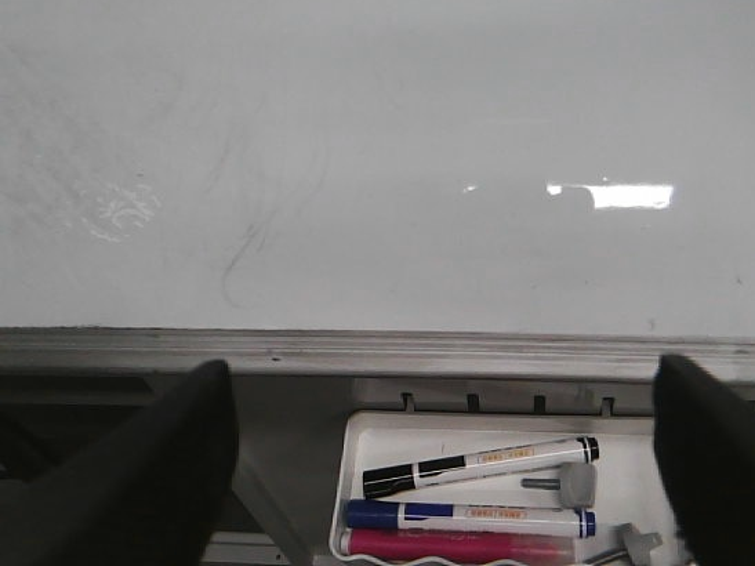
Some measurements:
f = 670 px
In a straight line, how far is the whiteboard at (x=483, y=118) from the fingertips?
174 mm
